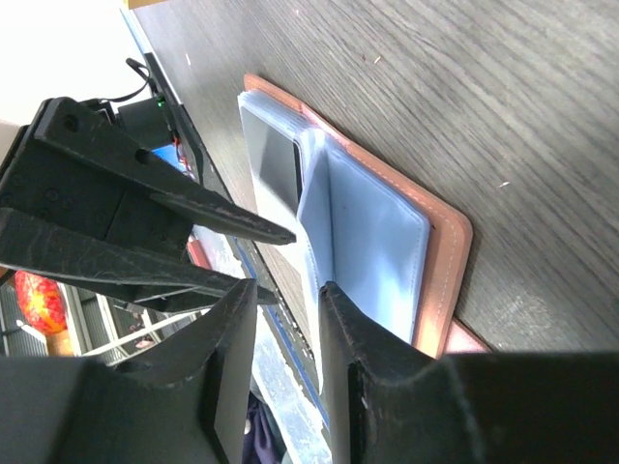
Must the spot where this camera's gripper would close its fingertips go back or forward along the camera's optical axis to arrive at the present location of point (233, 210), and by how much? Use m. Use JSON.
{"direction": "forward", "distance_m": 0.046}

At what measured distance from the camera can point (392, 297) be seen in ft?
0.521

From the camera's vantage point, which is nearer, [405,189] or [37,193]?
[405,189]

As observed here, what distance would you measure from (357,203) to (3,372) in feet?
0.440

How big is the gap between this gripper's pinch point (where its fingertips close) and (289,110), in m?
0.085

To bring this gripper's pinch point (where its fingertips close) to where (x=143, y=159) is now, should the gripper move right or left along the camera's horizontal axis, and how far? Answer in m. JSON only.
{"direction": "left", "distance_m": 0.069}

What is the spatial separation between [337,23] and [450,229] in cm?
7.6

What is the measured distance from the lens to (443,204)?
0.397ft

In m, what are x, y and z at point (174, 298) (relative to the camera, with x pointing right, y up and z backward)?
(-0.074, -0.036, -0.227)

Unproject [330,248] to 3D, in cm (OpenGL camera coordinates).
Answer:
(0.9, -0.8, -18.9)

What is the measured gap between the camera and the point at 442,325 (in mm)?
141

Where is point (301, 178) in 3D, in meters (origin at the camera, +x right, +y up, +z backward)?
(-0.004, 0.024, -0.188)

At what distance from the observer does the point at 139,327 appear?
370.6cm

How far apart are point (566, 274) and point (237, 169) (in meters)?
0.284

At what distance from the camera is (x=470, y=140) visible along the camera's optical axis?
4.12 inches

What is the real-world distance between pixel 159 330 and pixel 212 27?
12.658 feet

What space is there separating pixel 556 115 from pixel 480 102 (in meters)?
0.019

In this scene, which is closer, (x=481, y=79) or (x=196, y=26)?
(x=481, y=79)

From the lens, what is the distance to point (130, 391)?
4.1 cm

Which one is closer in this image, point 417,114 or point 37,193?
point 417,114

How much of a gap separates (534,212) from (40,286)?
14.124ft

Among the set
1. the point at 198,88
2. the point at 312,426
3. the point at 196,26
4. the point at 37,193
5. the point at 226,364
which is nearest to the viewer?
the point at 226,364

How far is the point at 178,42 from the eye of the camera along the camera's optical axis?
0.374 meters

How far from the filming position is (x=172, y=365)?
0.071m

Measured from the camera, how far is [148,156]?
0.636 feet

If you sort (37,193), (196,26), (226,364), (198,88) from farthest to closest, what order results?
(198,88)
(196,26)
(37,193)
(226,364)

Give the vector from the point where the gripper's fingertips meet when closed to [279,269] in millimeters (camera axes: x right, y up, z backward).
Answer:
(-16, -10, -190)
